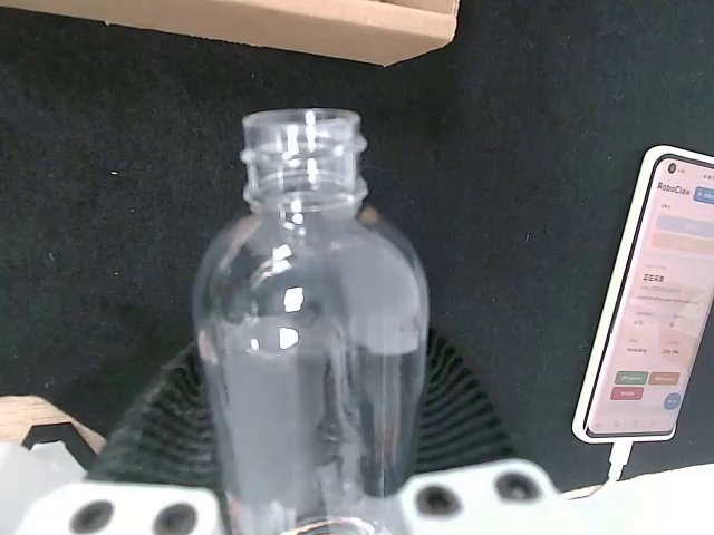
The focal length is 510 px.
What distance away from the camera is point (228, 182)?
0.640ft

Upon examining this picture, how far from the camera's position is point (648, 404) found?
0.284 m

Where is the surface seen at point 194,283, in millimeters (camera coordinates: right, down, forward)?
(-61, 8, 197)

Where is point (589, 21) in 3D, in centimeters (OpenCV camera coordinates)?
(10.5, -10.6, 22.3)

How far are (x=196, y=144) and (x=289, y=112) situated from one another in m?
0.037

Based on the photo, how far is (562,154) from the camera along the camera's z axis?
0.234m

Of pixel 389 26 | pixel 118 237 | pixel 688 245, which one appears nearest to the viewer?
pixel 389 26

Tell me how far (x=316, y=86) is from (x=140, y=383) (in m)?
0.137

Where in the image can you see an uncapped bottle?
(304, 280)

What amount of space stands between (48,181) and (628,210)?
0.253 m

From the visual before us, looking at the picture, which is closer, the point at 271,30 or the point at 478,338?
the point at 271,30

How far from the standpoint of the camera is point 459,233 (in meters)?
0.228

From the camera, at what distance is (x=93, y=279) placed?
18.9cm

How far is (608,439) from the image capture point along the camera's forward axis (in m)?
0.283

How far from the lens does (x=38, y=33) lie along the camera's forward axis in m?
0.166

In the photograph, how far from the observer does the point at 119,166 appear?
0.602 feet

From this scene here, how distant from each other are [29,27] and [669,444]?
0.368 metres

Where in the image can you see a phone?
[653, 302]

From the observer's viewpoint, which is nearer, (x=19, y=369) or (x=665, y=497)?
(x=19, y=369)
